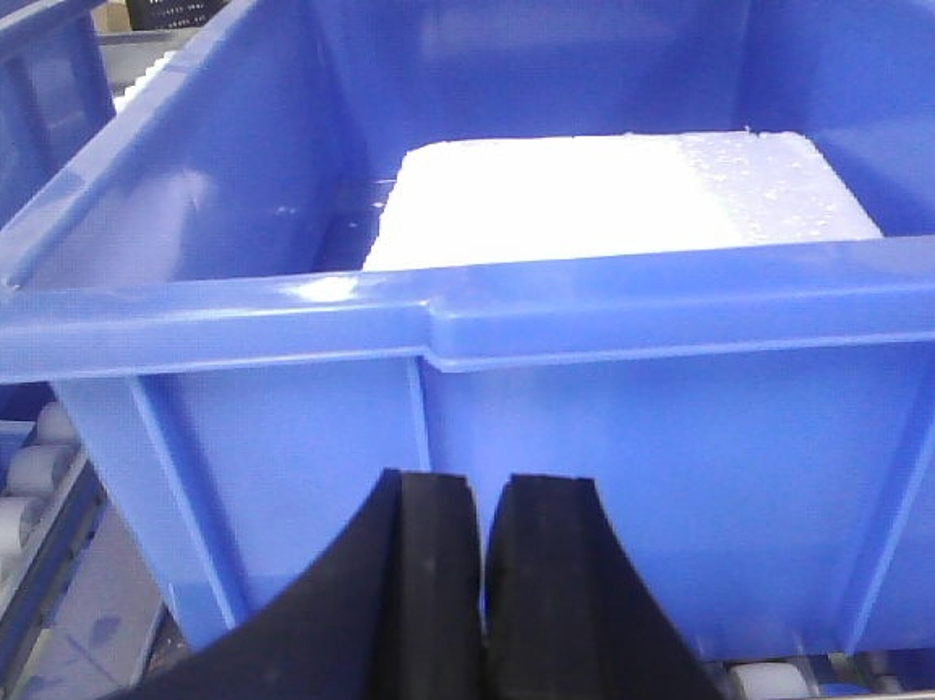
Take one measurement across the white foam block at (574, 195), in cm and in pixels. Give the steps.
True size ≈ 24.5 cm
Endpoints: (384, 208), (840, 178)
Size in pixels = √((840 − 384)² + (208 − 178)²) = 457 px
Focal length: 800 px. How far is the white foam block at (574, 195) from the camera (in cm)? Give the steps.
Depth = focal length × true size / size in pixels = 800 × 24.5 / 457 = 42.9 cm
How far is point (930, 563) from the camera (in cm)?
25.7
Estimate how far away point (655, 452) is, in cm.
22.4
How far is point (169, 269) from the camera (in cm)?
28.5
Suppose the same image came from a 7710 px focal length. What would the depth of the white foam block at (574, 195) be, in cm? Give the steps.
Depth = focal length × true size / size in pixels = 7710 × 24.5 / 457 = 413.3 cm
